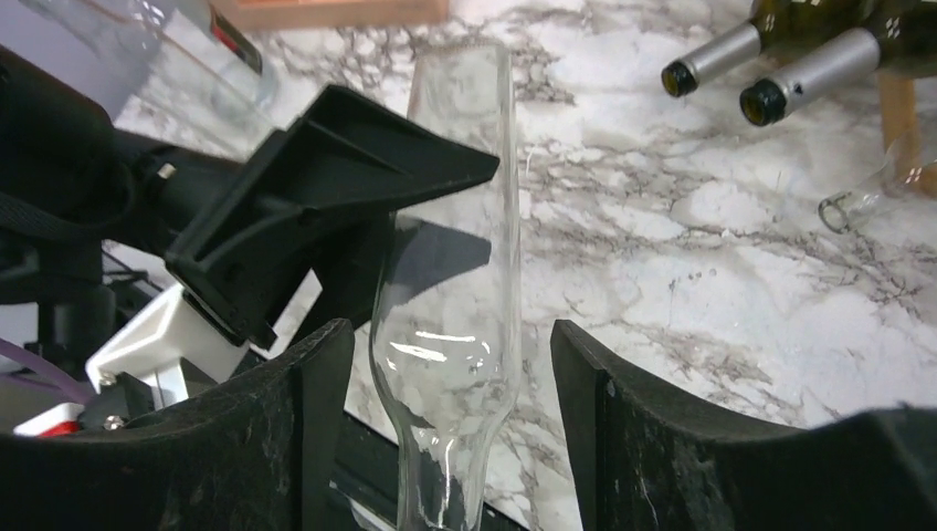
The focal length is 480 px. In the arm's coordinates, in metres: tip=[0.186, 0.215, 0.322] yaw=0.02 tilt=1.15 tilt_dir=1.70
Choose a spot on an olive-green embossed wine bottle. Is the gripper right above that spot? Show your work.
Olive-green embossed wine bottle: pixel (789, 27)
Spot straight below the gripper: (477, 340)
Offset right in the image ≈ 0.204 m
Offset up in the image ≈ 0.246 m
Image right, in the arm's axes = (cos(yaw), sin(yaw)) = (cos(0.02), sin(0.02)) = (1.000, 0.020)
Image up, in the arm's axes = (-sin(yaw), cos(yaw)) = (-0.020, 1.000)
Move = offset right · image right + offset up · image up = 0.204 · (1.000, 0.020) + 0.246 · (-0.020, 1.000) = (0.199, 0.250) m
New position = tip + move = (0.186, 0.215) + (0.199, 0.250) = (0.385, 0.465) m
Distance to move = √(0.199² + 0.250²) = 0.320 m
Lined up (within 0.02 m)? 0.320 ≥ 0.02, so no
